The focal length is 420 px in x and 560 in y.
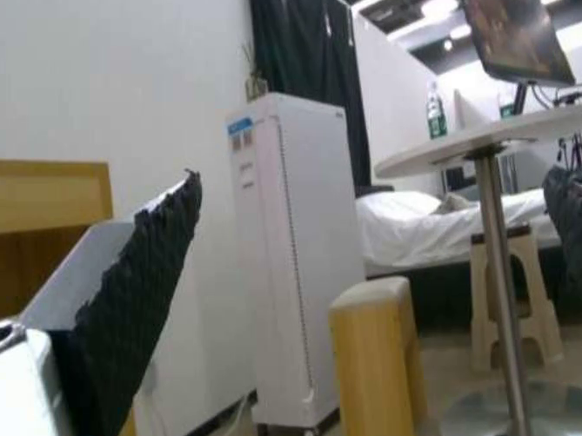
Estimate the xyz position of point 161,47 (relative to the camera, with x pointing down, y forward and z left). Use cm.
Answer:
(-60.2, 203.1, 60.0)

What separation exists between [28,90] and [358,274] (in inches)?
55.61

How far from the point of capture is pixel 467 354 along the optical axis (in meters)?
2.113

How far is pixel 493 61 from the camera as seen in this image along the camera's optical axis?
40.73 inches

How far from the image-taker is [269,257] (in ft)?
5.636

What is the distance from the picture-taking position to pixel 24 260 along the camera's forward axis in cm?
111.6

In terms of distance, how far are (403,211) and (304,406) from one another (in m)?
1.343

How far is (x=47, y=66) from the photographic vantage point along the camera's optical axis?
162.0 centimetres

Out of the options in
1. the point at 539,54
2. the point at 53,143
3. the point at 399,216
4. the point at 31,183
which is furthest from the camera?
the point at 399,216

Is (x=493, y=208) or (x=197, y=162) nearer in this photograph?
(x=493, y=208)

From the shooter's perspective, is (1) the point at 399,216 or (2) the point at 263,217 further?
(1) the point at 399,216

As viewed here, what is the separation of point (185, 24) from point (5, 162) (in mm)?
1467

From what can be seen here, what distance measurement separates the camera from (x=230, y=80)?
237.3 cm

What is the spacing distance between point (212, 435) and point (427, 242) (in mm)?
1425

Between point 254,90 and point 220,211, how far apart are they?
0.587m

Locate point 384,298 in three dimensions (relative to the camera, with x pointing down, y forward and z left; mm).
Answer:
(199, 1374, -311)

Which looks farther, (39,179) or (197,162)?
(197,162)

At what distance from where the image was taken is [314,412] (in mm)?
1662

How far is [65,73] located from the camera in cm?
166.7

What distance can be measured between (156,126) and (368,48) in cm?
253.3

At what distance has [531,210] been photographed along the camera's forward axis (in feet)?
7.045

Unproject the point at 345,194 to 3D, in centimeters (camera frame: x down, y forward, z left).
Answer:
(-8.5, 198.7, -26.3)

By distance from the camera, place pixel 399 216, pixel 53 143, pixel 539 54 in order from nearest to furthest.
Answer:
pixel 539 54 < pixel 53 143 < pixel 399 216
